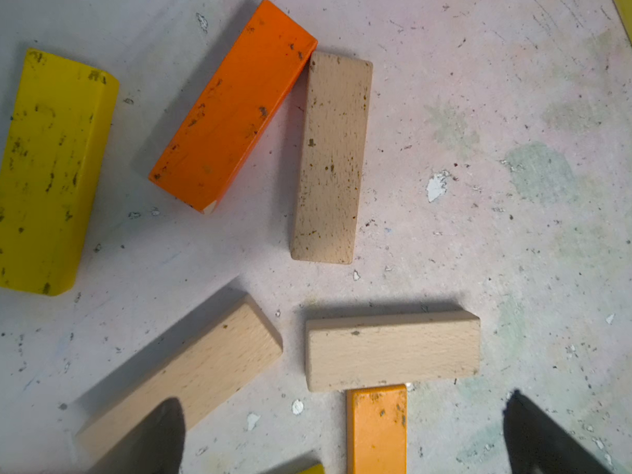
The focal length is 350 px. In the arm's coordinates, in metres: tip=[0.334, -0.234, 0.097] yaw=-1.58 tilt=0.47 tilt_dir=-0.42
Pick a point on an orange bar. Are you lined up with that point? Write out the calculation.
Orange bar: at (217, 135)
Going straight down, the gripper lands at: (311, 303)
Gap right in the picture ≈ -0.042 m
Gap up in the picture ≈ 0.076 m
Picture right, in the arm's axes = (cos(yaw), sin(yaw)) = (cos(-1.58), sin(-1.58)) = (-0.009, -1.000)
Picture up, in the arm's axes = (-sin(yaw), cos(yaw)) = (1.000, -0.009)
Move = gap right × picture right + gap up × picture up = -0.042 × (-0.009, -1.000) + 0.076 × (1.000, -0.009) = (0.076, 0.041) m
New position = tip + move = (0.334, -0.234) + (0.076, 0.041) = (0.410, -0.193) m
Length of the move = √(0.076² + 0.041²) = 0.086 m
Lined up (within 0.02 m)? 0.086 ≥ 0.02, so no
